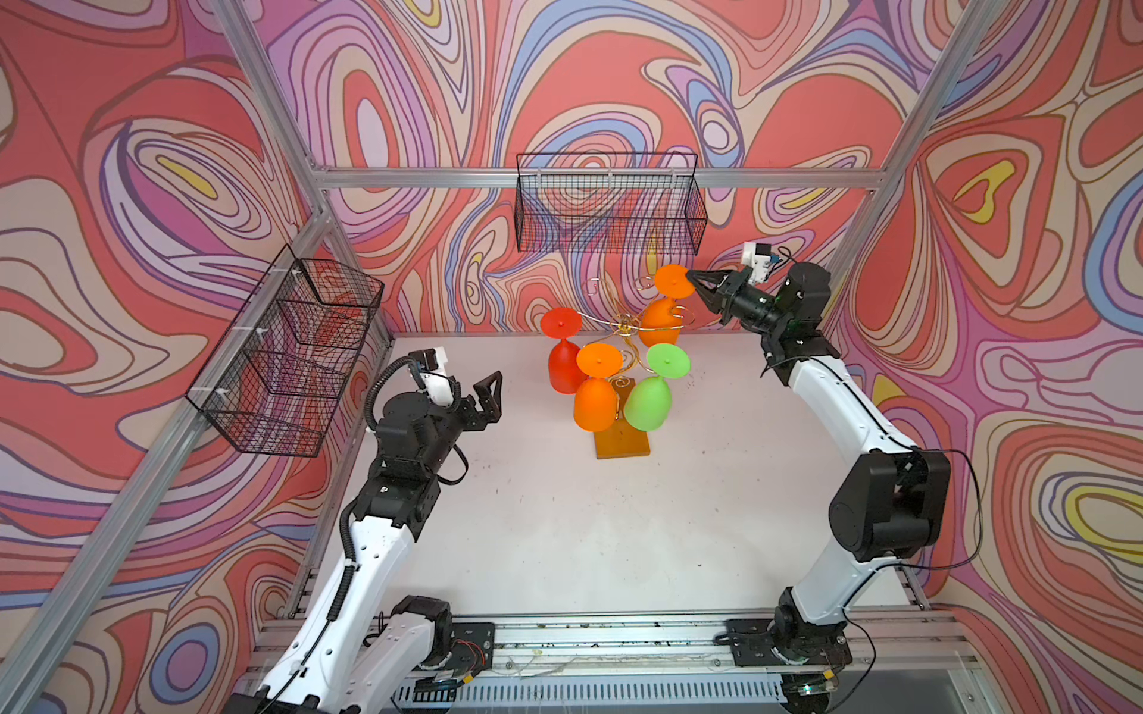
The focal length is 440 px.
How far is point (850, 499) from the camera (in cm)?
50.5
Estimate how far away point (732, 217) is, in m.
1.03
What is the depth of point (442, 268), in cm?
111.6
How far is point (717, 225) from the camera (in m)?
1.05
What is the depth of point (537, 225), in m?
1.04
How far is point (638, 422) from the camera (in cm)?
84.4
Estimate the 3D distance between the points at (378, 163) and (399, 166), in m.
0.04
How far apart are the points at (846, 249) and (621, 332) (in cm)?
67.1
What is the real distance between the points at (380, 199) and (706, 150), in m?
0.72
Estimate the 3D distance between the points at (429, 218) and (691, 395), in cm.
77.0
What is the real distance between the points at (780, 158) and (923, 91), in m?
0.26
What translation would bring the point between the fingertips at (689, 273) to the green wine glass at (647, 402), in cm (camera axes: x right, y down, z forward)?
-7.2, 23.2, 1.5
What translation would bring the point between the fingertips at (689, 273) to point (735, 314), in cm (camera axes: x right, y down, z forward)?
6.6, 8.0, -4.9
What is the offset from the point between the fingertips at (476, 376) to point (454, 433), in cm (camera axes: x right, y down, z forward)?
-0.8, 8.2, -10.6
